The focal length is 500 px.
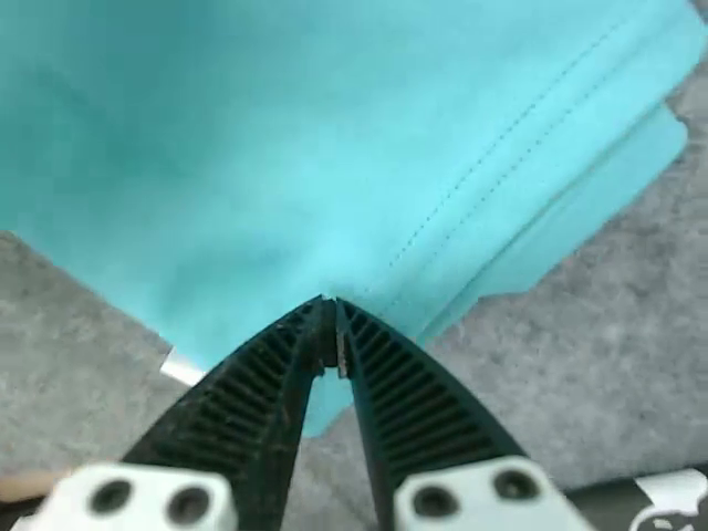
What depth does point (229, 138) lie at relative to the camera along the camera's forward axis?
145 millimetres

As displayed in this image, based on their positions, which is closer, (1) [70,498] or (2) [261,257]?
(1) [70,498]

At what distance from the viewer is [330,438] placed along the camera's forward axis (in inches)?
7.63

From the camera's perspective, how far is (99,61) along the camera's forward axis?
0.136 m

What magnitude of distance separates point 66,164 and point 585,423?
0.195 meters

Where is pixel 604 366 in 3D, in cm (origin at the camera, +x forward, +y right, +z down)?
(17.3, 8.8, 3.7)

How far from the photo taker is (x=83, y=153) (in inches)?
5.84

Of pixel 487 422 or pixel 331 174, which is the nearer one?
pixel 487 422

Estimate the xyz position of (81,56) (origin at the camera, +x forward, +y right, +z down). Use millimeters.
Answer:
(135, -72, -54)

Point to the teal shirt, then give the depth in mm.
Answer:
(332, 143), 143 mm

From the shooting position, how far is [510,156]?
13.8 cm

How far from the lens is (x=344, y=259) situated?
0.156 m

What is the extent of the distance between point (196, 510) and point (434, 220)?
0.326ft

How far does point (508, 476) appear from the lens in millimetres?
77

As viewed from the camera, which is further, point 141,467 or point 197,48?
point 197,48

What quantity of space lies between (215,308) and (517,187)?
10.2cm

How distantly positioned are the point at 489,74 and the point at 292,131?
5.5cm

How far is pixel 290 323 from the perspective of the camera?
12.2cm
